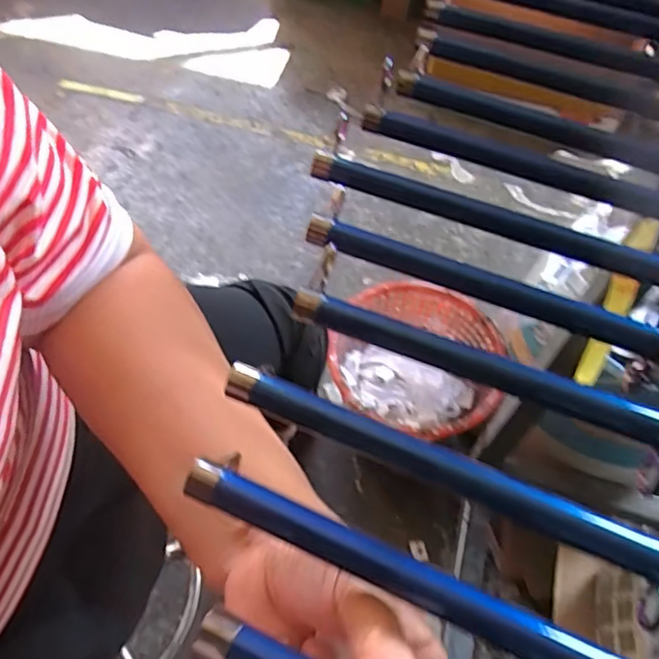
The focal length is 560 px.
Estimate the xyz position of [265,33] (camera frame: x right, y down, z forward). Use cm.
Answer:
(-21.3, -98.2, 184.8)

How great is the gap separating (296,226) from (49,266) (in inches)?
45.48

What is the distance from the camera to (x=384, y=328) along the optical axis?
0.24 m

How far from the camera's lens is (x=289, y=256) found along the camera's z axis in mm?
1358

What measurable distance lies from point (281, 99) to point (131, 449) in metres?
1.60

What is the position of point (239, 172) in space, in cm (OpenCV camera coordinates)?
(-24.8, -43.1, 152.9)

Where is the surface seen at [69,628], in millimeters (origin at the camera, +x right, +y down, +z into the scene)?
(-180, 207, 386)

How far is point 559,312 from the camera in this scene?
0.829 ft

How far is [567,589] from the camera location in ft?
2.71

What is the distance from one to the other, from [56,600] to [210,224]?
1.11m

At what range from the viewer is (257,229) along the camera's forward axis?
139.8 centimetres

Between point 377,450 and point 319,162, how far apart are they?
163 mm

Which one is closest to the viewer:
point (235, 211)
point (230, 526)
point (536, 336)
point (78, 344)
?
point (230, 526)

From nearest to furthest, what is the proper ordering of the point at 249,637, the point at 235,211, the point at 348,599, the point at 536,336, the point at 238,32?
1. the point at 249,637
2. the point at 348,599
3. the point at 536,336
4. the point at 235,211
5. the point at 238,32

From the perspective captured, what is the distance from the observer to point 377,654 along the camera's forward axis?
0.17 m

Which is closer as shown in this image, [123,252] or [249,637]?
[249,637]

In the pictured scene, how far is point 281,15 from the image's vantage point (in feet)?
6.30

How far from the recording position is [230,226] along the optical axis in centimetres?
140.9

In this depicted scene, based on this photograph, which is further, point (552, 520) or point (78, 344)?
point (78, 344)

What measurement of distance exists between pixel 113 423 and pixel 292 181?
1281 mm

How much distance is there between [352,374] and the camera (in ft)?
3.26

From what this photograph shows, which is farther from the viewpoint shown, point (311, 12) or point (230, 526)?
point (311, 12)

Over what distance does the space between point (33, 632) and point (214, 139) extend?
1428mm
